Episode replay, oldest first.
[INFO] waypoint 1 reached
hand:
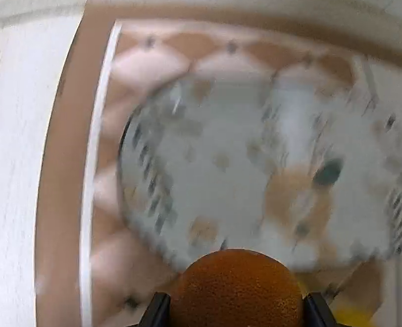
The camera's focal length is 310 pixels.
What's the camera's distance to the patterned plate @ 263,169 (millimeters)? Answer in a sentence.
The depth of the patterned plate @ 263,169 is 255 mm.

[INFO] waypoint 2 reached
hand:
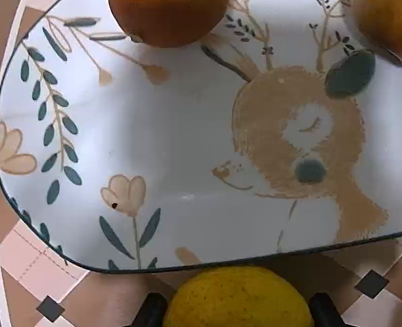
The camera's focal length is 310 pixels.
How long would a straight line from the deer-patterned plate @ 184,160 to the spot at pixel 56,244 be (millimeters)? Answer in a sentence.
Going straight from the deer-patterned plate @ 184,160 to the spot at pixel 56,244 covers 66 mm.

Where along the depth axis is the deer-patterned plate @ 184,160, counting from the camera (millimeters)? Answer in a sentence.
Looking through the camera, the deer-patterned plate @ 184,160 is about 136 mm away.

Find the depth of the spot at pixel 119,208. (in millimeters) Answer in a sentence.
The depth at the spot at pixel 119,208 is 131 mm.

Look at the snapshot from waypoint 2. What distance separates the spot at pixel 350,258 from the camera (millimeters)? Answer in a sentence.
The distance from the camera to the spot at pixel 350,258 is 127 mm.

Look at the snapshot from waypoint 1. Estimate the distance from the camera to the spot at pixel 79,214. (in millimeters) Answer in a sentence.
Judging by eye, the spot at pixel 79,214 is 231 mm from the camera.

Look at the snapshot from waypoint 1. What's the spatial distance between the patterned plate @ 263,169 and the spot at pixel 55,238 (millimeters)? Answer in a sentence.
The distance separating the patterned plate @ 263,169 and the spot at pixel 55,238 is roughly 184 mm.

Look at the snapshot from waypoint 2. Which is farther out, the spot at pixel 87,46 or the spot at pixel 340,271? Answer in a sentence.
Comparing the spot at pixel 340,271 and the spot at pixel 87,46, the more distant object is the spot at pixel 87,46.

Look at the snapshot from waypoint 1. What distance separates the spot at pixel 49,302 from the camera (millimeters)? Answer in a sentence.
The spot at pixel 49,302 has a depth from the camera of 204 mm.

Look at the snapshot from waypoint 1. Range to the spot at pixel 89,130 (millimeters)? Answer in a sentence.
From the lens, the spot at pixel 89,130 is about 257 mm away.

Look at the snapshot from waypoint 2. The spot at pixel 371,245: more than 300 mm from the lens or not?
No

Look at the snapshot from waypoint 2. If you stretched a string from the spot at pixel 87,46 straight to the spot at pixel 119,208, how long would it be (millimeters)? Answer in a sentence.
Going straight from the spot at pixel 87,46 to the spot at pixel 119,208 covers 91 mm.

